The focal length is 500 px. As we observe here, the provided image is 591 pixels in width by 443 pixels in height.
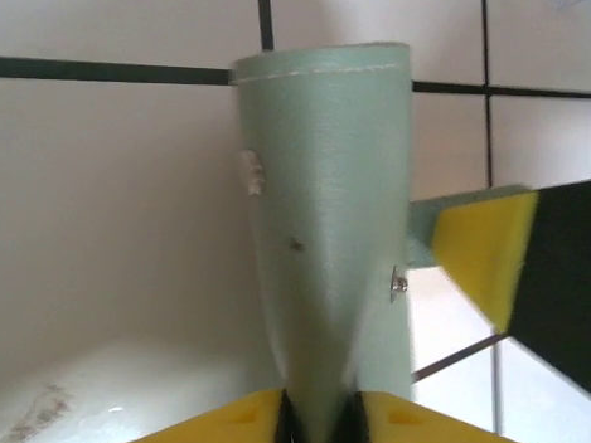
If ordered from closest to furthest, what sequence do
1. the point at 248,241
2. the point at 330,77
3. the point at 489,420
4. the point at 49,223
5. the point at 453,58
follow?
the point at 330,77 < the point at 49,223 < the point at 248,241 < the point at 453,58 < the point at 489,420

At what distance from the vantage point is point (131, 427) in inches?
4.51

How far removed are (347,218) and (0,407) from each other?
3.24 inches

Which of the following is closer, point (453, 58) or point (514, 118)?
point (453, 58)

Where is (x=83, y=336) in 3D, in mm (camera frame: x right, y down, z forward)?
(-45, 25, 108)

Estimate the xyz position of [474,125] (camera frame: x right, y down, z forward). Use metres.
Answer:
(0.068, -0.036, 0.186)

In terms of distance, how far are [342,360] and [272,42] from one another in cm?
9.3

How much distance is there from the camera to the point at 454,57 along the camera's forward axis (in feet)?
0.58

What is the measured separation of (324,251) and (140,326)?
0.219 feet

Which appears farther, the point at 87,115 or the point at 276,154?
the point at 87,115

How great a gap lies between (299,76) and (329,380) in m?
0.04

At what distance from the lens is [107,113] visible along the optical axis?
0.357 ft

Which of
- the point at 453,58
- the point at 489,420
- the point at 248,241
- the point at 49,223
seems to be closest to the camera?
the point at 49,223

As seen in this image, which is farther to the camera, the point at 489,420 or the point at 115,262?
the point at 489,420

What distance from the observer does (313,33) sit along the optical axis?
140 mm

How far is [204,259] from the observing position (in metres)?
0.12

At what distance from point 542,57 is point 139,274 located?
19.2 centimetres

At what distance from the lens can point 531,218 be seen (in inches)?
4.40

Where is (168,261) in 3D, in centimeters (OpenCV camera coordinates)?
(-3.0, 0.9, 11.8)

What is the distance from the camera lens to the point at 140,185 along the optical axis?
114 mm

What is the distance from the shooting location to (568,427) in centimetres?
24.4

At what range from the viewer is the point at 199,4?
120 millimetres
